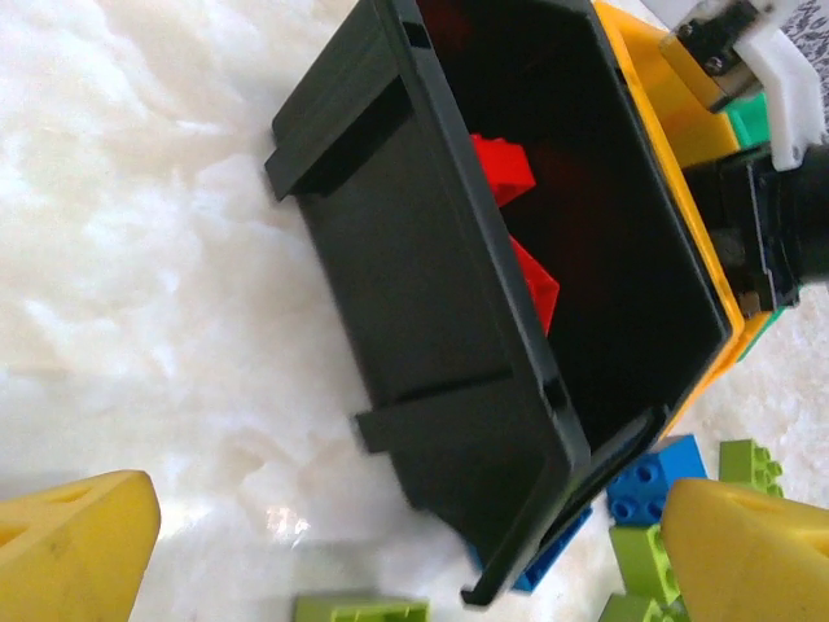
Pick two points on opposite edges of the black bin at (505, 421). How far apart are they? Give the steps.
Physical size: about 12.7 cm
Opposite edges: (350, 334), (671, 195)
Apparent size = sqrt((671 - 350)^2 + (334 - 195)^2) = 350 px
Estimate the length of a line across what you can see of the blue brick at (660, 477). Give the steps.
Physical size: about 5.3 cm
Opposite edges: (615, 519), (696, 446)
Apparent size = sqrt((696 - 615)^2 + (519 - 446)^2) = 109 px
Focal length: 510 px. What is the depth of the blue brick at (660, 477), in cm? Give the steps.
Distance from the camera = focal length * physical size / apparent size = 510 * 5.3 / 109 = 24.8 cm
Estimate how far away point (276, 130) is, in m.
0.178
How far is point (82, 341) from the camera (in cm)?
12.9
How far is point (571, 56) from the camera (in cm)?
19.8
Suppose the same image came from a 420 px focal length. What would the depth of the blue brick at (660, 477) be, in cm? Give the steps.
Distance from the camera = focal length * physical size / apparent size = 420 * 5.3 / 109 = 20.4 cm
